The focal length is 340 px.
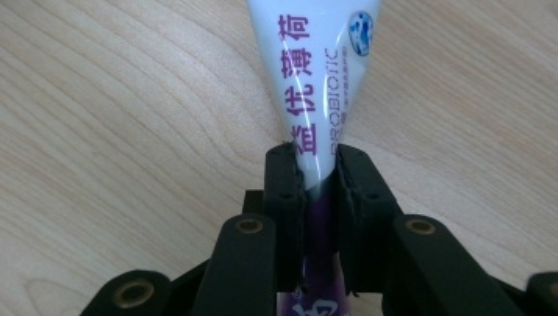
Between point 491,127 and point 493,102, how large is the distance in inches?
0.43

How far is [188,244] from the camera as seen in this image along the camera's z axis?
143 mm

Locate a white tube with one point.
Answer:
[314,63]

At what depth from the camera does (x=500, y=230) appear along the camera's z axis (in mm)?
138

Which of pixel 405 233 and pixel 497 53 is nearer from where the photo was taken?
pixel 405 233

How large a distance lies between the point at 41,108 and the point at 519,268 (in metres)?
0.215

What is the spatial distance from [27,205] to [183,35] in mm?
100

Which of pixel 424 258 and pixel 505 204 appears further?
pixel 505 204

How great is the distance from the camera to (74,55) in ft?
0.499

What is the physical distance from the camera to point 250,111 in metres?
0.147

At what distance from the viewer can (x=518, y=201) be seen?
0.139 meters

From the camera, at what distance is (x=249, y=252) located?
2.54 inches

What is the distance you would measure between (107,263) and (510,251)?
16.7 centimetres

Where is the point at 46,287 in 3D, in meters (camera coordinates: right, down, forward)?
(-0.098, 0.054, 0.144)

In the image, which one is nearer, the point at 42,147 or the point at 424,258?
the point at 424,258

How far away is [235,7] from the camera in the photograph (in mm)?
151

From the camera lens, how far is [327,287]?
98 millimetres

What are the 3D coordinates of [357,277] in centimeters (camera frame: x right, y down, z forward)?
(1.9, 2.9, 8.1)
